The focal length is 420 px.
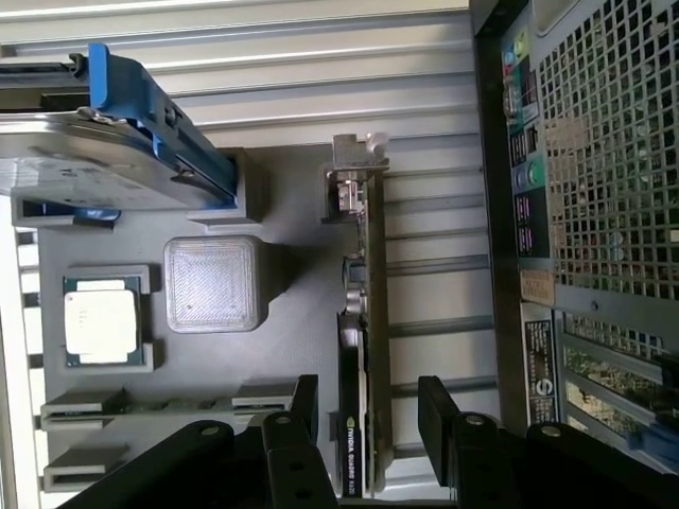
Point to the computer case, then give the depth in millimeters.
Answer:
(594, 159), 169 millimeters

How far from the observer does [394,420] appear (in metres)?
0.269

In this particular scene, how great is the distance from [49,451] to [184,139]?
236mm

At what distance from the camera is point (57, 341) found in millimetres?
260

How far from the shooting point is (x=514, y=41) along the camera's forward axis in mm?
227

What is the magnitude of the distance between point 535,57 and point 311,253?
0.160m

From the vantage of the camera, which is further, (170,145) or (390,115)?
(390,115)

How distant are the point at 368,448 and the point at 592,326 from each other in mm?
113

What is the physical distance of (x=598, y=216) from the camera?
170 mm

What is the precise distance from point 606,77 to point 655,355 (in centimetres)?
10.4

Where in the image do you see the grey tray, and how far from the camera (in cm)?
(288, 266), 26.0 cm

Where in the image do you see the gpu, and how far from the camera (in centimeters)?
[358,319], 19.2 centimeters

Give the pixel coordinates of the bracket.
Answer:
(355,175)

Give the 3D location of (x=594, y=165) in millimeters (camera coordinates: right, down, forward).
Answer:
(104, -38, 170)

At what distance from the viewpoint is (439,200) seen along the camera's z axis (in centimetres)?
26.7

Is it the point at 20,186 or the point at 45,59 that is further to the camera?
the point at 45,59

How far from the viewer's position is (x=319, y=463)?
8.6 cm

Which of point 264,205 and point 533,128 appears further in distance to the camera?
point 264,205

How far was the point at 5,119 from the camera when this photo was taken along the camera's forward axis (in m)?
0.112

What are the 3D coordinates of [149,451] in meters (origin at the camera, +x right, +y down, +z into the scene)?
(-0.043, 0.043, 0.093)

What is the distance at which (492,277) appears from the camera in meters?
0.250
